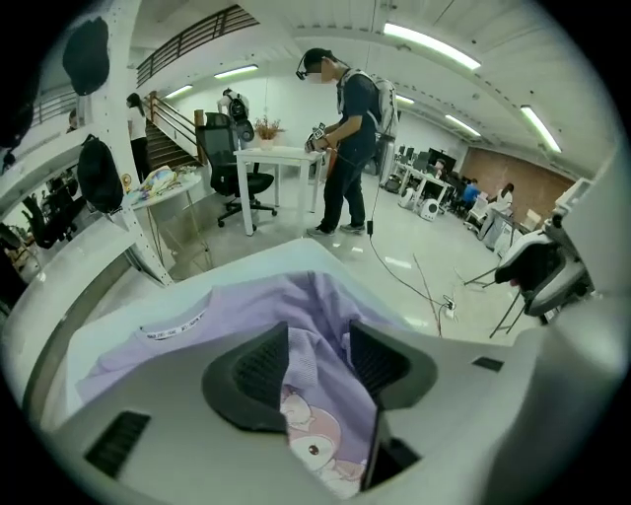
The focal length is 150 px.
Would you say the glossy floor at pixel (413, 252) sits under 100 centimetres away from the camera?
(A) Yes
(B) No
(B)

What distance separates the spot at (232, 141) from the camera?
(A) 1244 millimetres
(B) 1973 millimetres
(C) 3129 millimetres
(A)

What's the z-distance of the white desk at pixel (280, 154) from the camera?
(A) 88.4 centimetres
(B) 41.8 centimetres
(A)

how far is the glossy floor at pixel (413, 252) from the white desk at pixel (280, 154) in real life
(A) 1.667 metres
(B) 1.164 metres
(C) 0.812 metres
(A)

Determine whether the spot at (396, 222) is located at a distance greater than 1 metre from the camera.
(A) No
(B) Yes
(B)

